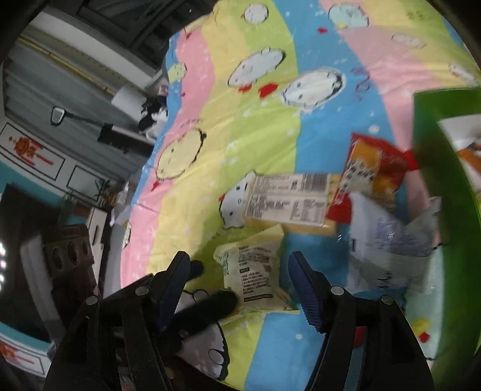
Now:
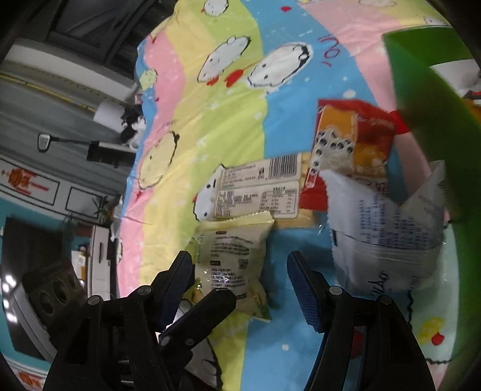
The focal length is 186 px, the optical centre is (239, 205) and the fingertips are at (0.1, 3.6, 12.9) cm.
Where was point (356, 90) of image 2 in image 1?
[380, 126]
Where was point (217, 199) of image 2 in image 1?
[248, 202]
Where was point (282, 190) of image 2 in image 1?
[312, 202]
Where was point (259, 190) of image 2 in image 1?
[291, 199]
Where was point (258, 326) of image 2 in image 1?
[274, 318]
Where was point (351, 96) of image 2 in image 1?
[375, 131]
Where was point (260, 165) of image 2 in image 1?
[293, 178]
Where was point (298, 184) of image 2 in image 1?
[327, 199]
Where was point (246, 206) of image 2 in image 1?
[278, 211]
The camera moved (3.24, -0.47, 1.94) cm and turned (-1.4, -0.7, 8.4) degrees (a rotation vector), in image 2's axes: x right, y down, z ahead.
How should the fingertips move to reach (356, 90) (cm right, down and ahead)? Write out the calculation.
In image 1: (380, 126)
Lens distortion: too large to triangulate
Estimated depth ≈ 11.8 cm
Right of the camera ≈ 10.6 cm
Down from the camera ≈ -10.5 cm
Offset = (right, down, depth) - fingertips = (10.6, -10.5, 11.8) - (0.1, 3.6, 12.9) = (10.5, -14.1, -1.1) cm
Between the fingers? no
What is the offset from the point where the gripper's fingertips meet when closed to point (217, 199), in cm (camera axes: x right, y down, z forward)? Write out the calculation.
In image 1: (248, 202)
Lens distortion: small
Corrected for the turn = (248, 202) rotated by (1.4, 0.7, -8.4) degrees = (249, 196)
Parallax in x = 249 - 217 = 32 px
Pixels from centre = 249 - 239 = 10 px
Depth = (focal length × move right - pixels from centre × move ahead) / parallax = (186 × 3.24 - 10 × 1.94) / 32 = (602.64 - 19.4) / 32 = 583.24 / 32 = 18.2 cm
Right of the camera = (x - centre x) × depth / focal length = (217 - 239) × 18.2 / 186 = -2.2 cm
Down from the camera = (y - centre y) × depth / focal length = (199 - 205) × 18.2 / 186 = -0.6 cm
Offset = (right, down, depth) - fingertips = (-2.2, -0.6, 18.2) - (0.1, 3.6, 12.9) = (-2.3, -4.2, 5.3) cm
Between the fingers? no
